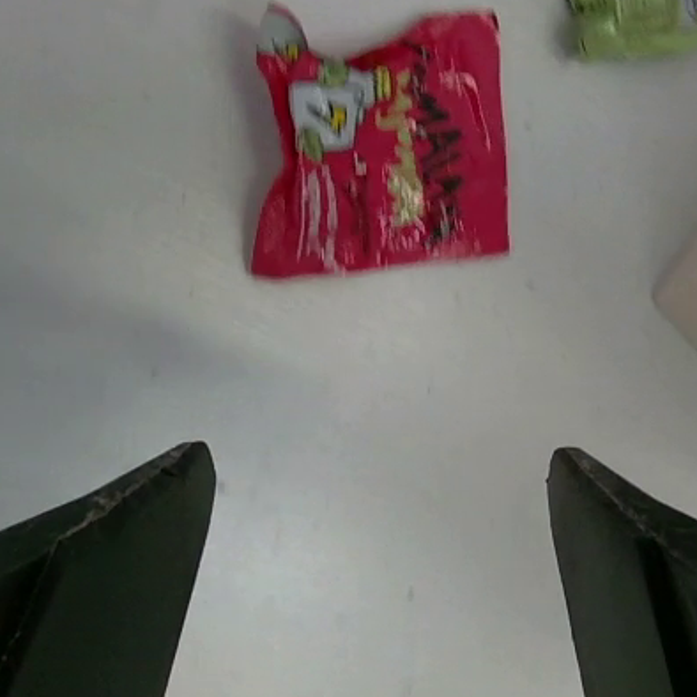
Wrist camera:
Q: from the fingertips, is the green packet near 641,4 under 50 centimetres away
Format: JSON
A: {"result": true}
